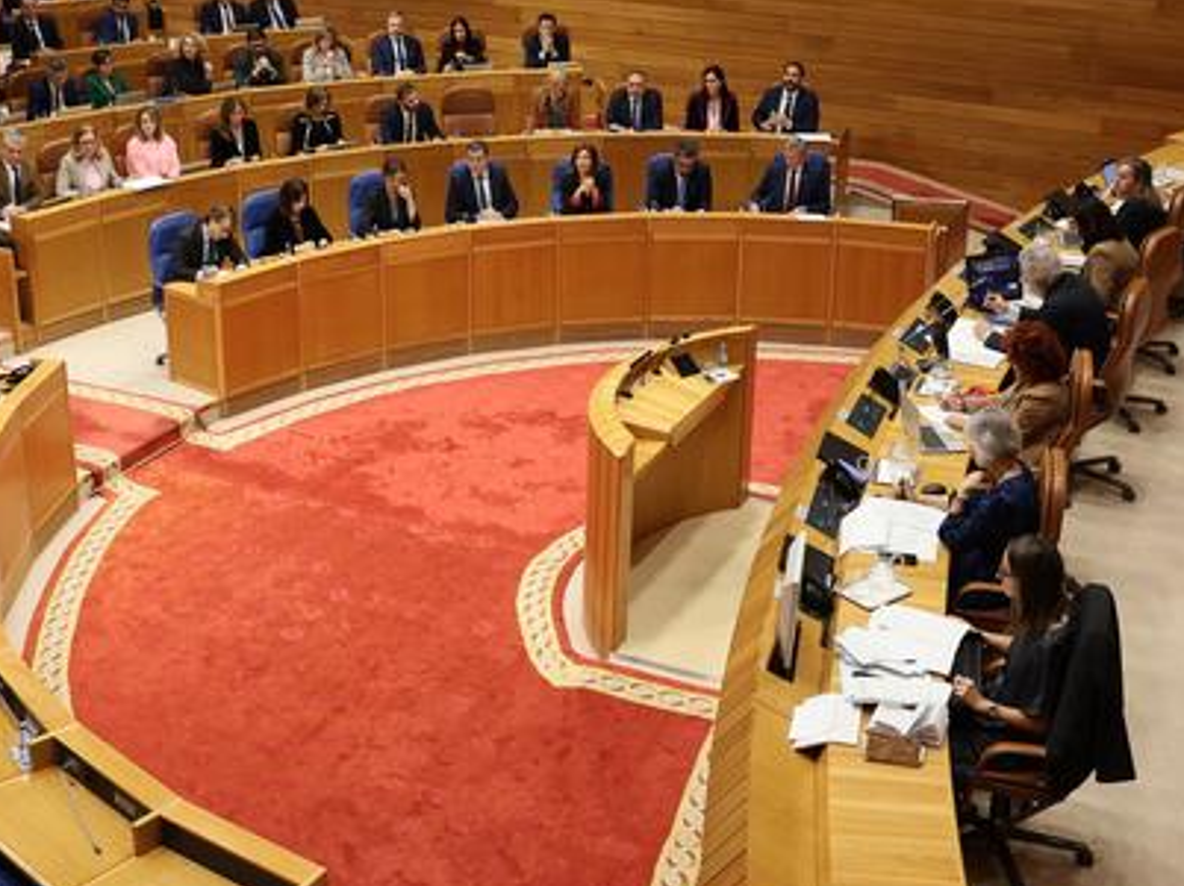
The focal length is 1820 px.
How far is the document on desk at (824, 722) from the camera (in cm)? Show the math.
Endpoints: (789, 723), (861, 723)
True size ≈ 21.9 cm
Size in pixels = 861 - 789 = 72 px
Distance from the camera = focal length * true size / size in pixels = 1820 * 21.9 / 72 = 553.6 cm
